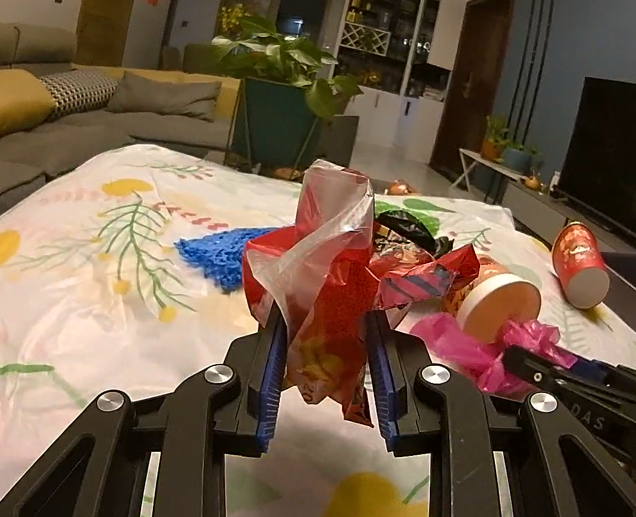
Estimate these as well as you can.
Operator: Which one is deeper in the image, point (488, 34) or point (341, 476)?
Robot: point (488, 34)
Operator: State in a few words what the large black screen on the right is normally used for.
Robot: Watching shows and films
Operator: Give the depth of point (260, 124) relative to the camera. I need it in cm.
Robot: 60.0 cm
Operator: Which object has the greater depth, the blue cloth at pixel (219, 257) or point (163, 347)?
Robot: the blue cloth at pixel (219, 257)
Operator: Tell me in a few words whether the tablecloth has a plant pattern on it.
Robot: Yes, it does
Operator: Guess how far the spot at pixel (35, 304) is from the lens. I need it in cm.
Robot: 17.8 cm
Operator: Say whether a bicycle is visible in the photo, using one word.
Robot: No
